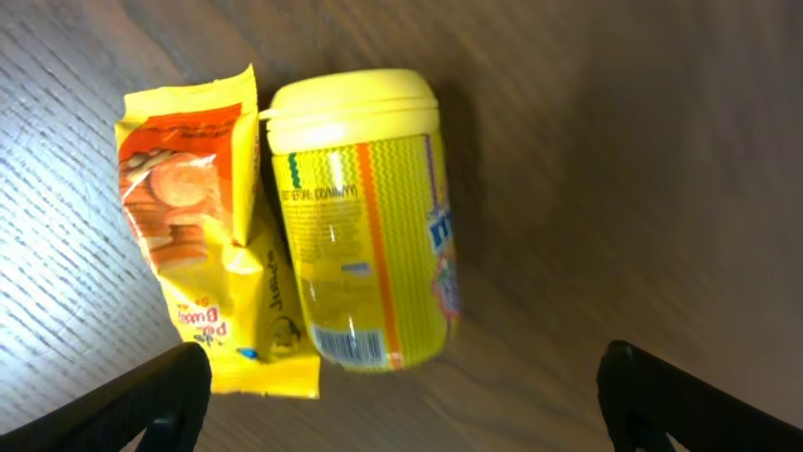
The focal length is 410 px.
Tell me whether the jaws would still fall short of the yellow tub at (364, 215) once pushed 2 cm along their axis. (yes/no) -> Yes.
How far is the yellow snack pack from the end effector fingertips (cm)? Leave out the unit. -> 8.4
How far left or right should I steer the arm to line up with the yellow tub (cm)? Leave out the unit. Use signs: + is right. -> -1.0
